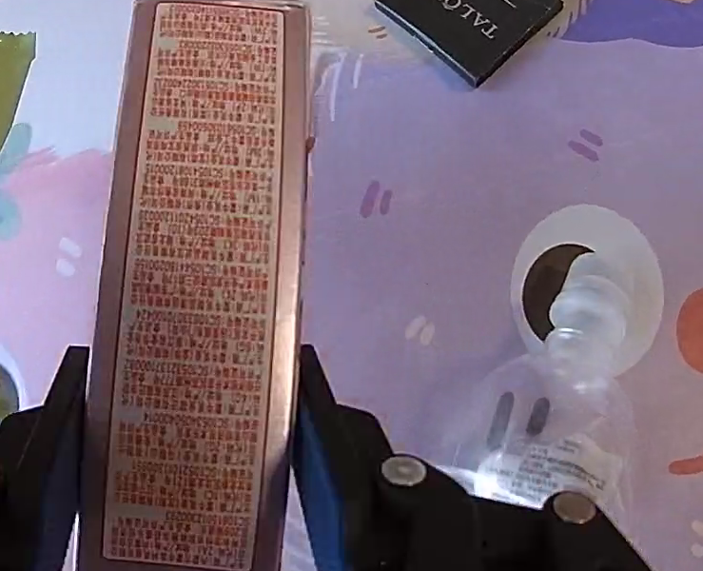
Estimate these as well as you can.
Query: is pixel column 512, row 337 closer than 19 inches to the camera
(yes/no)
Result: yes
Query: Identify the one closer to the camera: pixel column 106, row 337 or pixel column 481, row 231.
Result: The closer one is pixel column 106, row 337.
Query: depth of pixel column 79, row 132
Result: 9.6 inches or so.
Query: Depth of pixel column 405, row 104 from the viewer?
Result: 9.4 inches.
